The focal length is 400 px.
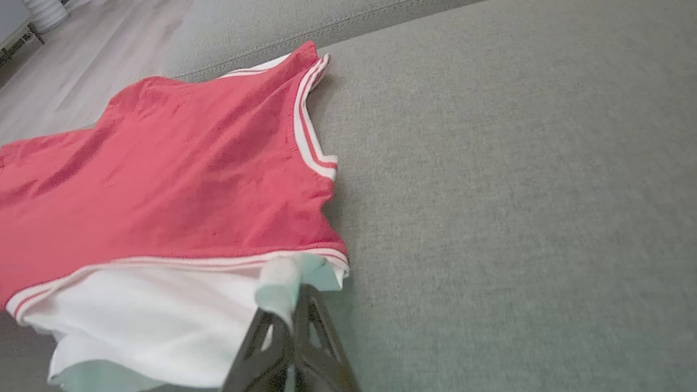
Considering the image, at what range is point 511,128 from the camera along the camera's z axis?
0.846 ft

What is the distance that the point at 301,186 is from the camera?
235 millimetres

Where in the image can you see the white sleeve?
[281, 282]

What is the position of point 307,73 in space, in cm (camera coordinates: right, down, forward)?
(-3.3, -9.6, 33.7)

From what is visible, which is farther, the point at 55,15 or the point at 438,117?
the point at 55,15

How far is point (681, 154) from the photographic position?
0.221 metres

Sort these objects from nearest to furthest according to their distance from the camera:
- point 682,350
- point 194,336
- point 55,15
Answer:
point 194,336 → point 682,350 → point 55,15

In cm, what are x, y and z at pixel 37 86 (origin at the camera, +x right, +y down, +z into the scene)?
(-158.2, -57.6, 195.3)

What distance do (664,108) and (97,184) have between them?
36.8 cm

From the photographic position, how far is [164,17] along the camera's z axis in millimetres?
2079

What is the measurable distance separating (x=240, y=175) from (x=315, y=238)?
0.283 feet

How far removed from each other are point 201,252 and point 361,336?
9.2 centimetres

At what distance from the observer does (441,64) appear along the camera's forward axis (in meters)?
0.329

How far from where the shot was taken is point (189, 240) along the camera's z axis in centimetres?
21.4

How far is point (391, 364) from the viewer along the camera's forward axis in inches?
6.84

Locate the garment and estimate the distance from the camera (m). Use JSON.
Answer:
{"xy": [188, 160], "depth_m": 0.276}

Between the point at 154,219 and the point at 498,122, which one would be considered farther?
the point at 498,122

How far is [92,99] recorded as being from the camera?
1.590 meters

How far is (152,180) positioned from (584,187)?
258 millimetres
